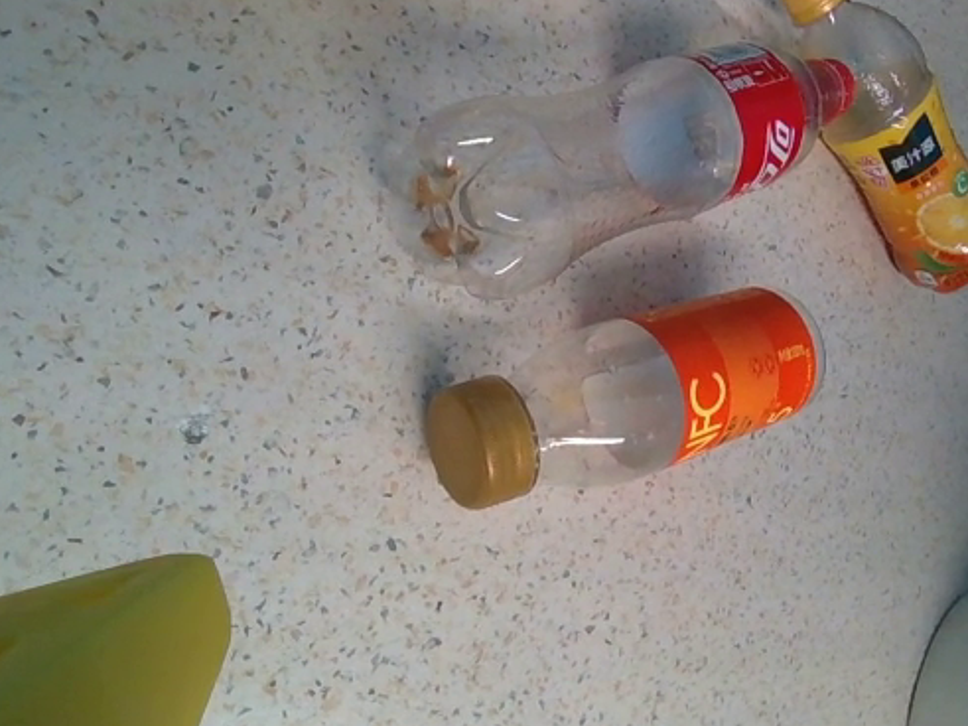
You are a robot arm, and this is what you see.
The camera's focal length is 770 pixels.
> If the NFC bottle near (643,403) and the juice bottle near (907,162) swapped places, would the NFC bottle near (643,403) look bigger to the camera afterward?
No.
> If the NFC bottle near (643,403) tows the juice bottle near (907,162) behind it, which way is the pair heading in the image, right or left?
Left.
> To drag a cursor across this photo from the juice bottle near (907,162) to the red-label bottle near (614,170), which way would you move the mouse, right or left?
Left.
